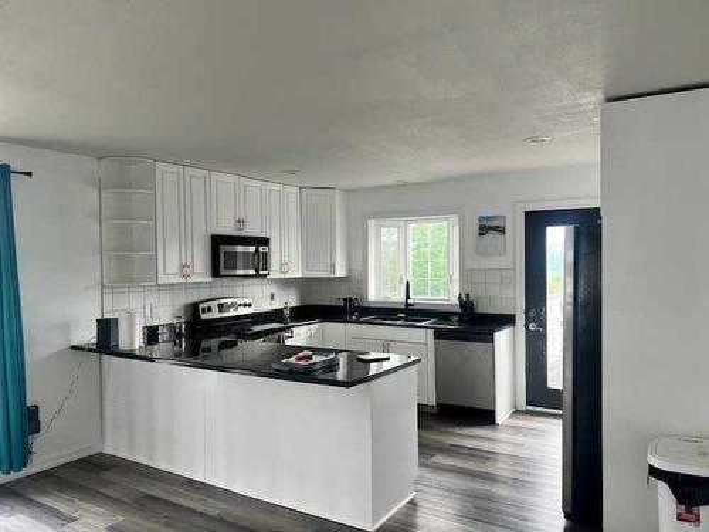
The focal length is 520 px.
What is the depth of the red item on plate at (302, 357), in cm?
319.9
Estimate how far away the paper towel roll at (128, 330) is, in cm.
394.3
